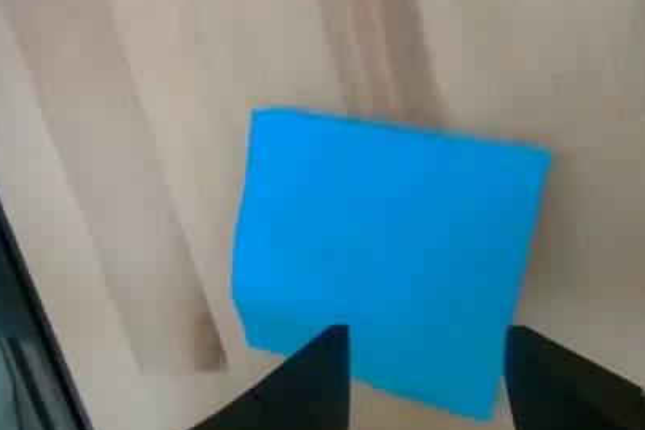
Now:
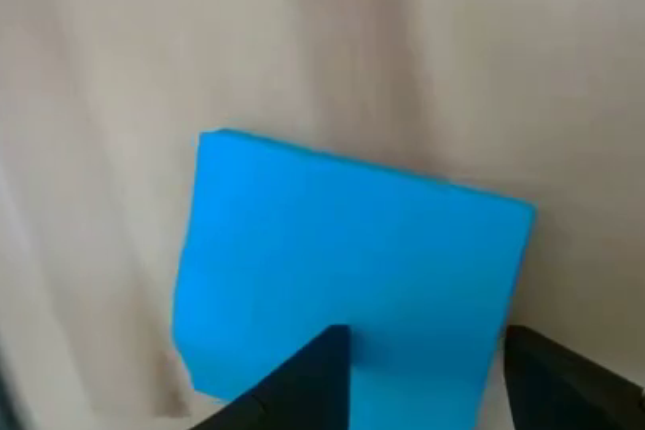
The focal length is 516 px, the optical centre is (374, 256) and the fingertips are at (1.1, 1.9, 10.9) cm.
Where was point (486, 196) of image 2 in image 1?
[506, 148]
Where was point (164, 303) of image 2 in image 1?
[219, 267]
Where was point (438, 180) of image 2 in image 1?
[462, 136]
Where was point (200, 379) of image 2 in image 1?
[252, 334]
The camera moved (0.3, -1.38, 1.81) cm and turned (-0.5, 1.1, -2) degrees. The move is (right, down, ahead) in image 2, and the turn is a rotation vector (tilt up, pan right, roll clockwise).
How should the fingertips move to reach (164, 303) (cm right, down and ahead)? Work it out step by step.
In image 1: (219, 267)
Lens distortion: small
Without the rotation = (219, 267) rotated by (0.5, -1.1, 2) degrees = (208, 257)
Shift in y = 257 - 303 = -46 px
Pixels from centre = 257 - 256 = 1 px
Depth = (focal length × move down - pixels from centre × move ahead) / shift = (516 × (-1.38) - 1 × 1.81) / (-46) = (-712.08 - 1.81) / (-46) = -713.89 / (-46) = 15.5 cm
Right of the camera = (x - centre x) × depth / focal length = (164 - 374) × 15.5 / 516 = -6.3 cm
Down from the camera = (y - centre y) × depth / focal length = (303 - 256) × 15.5 / 516 = 1.4 cm
From the fingertips = (right, down, depth) - fingertips = (-6.3, 1.4, 15.5) - (1.1, 1.9, 10.9) = (-7.4, -0.5, 4.6) cm
Between the fingers? no
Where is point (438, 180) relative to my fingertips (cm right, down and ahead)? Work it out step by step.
In image 1: (462, 136)
Lens distortion: small
Without the rotation = (462, 136) rotated by (0.5, -1.1, 2) degrees = (456, 135)
Shift in y = 135 - 180 = -45 px
Pixels from centre = 135 - 256 = -121 px
Depth = (focal length × move down - pixels from centre × move ahead) / shift = (516 × (-1.38) - (-121) × 1.81) / (-45) = (-712.08 - (-219.01)) / (-45) = -493.07 / (-45) = 11.0 cm
Right of the camera = (x - centre x) × depth / focal length = (438 - 374) × 11.0 / 516 = 1.4 cm
Down from the camera = (y - centre y) × depth / focal length = (180 - 256) × 11.0 / 516 = -1.6 cm
From the fingertips = (right, down, depth) - fingertips = (1.4, -1.6, 11.0) - (1.1, 1.9, 10.9) = (0.3, -3.5, 0.1) cm
Between the fingers? no
